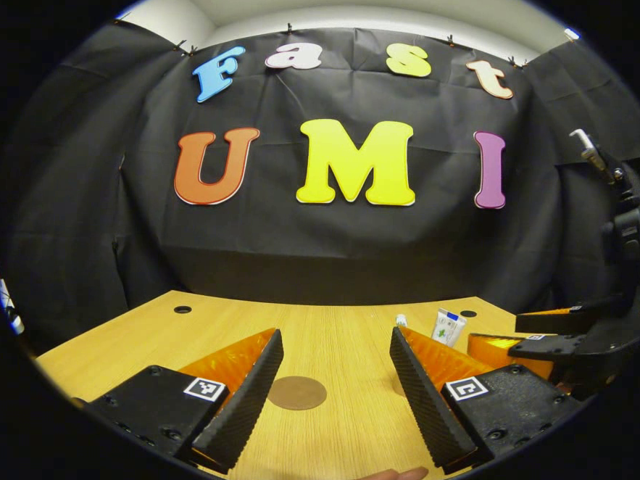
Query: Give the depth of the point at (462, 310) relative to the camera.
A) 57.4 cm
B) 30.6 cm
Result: A
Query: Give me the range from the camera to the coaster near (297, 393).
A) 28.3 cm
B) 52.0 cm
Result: A
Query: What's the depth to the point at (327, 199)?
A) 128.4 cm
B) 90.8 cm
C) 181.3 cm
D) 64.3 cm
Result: D
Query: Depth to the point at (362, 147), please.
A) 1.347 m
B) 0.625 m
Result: B
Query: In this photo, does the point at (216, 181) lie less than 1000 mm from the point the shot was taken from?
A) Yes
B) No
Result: A
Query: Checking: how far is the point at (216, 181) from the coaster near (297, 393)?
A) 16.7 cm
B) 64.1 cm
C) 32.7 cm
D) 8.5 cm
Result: B
